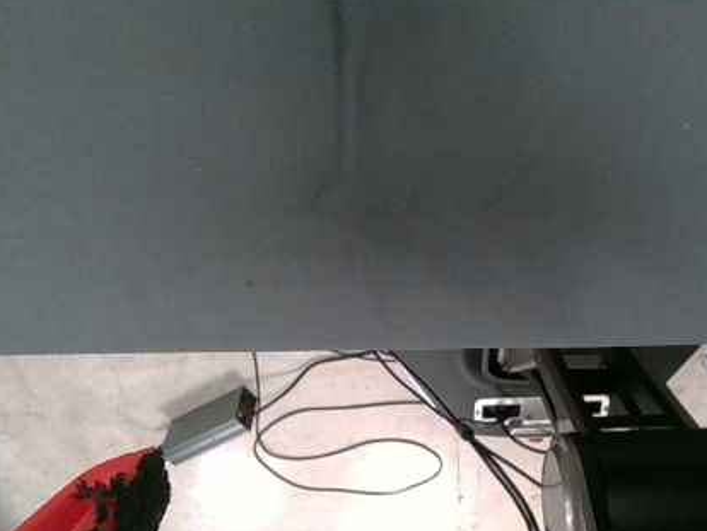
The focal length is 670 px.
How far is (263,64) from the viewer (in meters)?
0.188

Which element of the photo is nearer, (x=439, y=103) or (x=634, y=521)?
(x=439, y=103)

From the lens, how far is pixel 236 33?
18.4cm

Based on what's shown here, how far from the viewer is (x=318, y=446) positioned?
160.6cm

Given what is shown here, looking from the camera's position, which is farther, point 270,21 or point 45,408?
point 45,408

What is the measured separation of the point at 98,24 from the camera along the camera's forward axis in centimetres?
18.5

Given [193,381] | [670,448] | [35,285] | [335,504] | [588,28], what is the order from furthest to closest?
[335,504] → [193,381] → [670,448] → [35,285] → [588,28]

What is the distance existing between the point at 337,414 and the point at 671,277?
4.506 feet

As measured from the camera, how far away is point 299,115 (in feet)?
0.640

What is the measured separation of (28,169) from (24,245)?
2.7 centimetres

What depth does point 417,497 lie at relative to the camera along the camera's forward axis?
1.693 metres

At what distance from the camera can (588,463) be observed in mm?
508

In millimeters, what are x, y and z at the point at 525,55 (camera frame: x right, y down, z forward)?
(47, -57, 182)

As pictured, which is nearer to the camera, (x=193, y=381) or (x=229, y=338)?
(x=229, y=338)

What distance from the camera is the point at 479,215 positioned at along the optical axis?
0.686ft

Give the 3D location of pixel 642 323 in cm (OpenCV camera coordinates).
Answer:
(10.4, 2.1, 22.9)

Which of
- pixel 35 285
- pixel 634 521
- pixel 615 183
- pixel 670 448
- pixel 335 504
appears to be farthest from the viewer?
pixel 335 504

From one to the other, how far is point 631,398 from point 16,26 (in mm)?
715

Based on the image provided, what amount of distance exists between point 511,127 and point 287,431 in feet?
4.815

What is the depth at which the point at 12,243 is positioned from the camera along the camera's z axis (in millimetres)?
222

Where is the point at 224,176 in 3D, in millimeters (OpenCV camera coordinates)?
(-37, -26, 206)

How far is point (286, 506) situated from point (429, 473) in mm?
395
